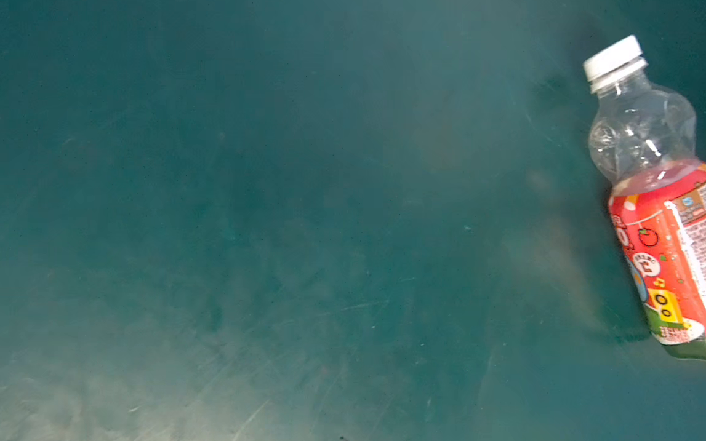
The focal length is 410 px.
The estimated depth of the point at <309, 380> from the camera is 222 millimeters.
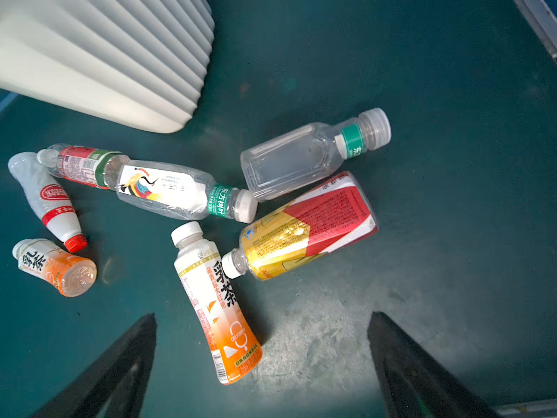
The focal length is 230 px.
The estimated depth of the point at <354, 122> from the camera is 253 millimeters.
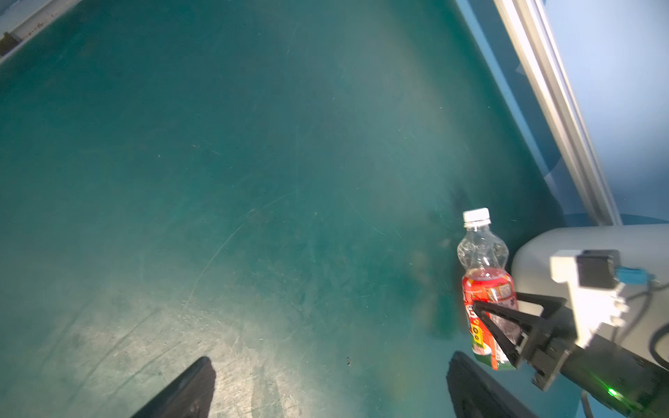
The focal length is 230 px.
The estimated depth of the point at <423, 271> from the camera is 339 millimeters.
